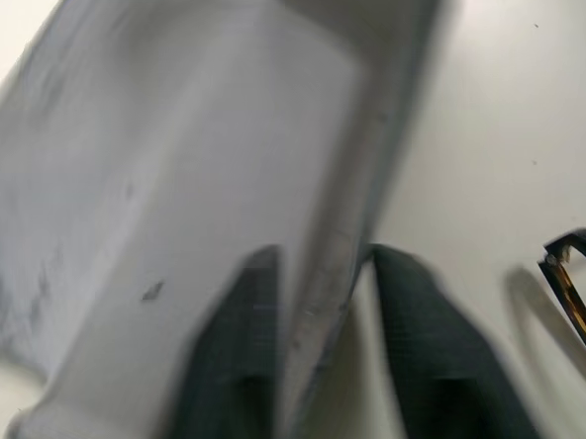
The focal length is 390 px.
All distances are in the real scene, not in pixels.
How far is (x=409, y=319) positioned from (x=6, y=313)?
4.72 inches

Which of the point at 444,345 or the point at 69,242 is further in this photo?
the point at 69,242

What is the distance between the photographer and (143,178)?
13.4 centimetres

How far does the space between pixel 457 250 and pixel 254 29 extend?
113mm

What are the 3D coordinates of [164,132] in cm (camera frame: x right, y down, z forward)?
(-4.6, -3.1, 13.9)

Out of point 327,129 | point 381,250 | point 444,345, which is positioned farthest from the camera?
point 327,129

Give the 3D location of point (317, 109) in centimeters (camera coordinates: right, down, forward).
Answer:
(0.8, -3.8, 13.7)

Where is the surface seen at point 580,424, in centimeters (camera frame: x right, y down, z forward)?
(6.9, 4.9, 9.4)

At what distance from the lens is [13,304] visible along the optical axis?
11.9 cm

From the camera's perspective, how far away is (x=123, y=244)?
0.125 meters

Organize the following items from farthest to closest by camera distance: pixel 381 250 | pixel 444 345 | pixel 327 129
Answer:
pixel 327 129, pixel 381 250, pixel 444 345

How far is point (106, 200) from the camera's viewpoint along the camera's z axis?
5.16 inches

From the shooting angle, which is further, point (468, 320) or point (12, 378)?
point (12, 378)

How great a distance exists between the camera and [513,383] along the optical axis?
0.217ft

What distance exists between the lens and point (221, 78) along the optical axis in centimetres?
14.7

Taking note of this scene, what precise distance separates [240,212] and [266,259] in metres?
0.035

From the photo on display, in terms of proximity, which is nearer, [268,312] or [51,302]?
[268,312]

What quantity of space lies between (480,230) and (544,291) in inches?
0.87

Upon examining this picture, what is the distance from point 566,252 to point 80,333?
138 millimetres

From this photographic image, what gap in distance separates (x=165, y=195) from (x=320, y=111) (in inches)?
2.36

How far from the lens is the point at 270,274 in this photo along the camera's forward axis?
0.085m

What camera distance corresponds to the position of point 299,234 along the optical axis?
0.380 ft

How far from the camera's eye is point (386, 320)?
8.3 cm
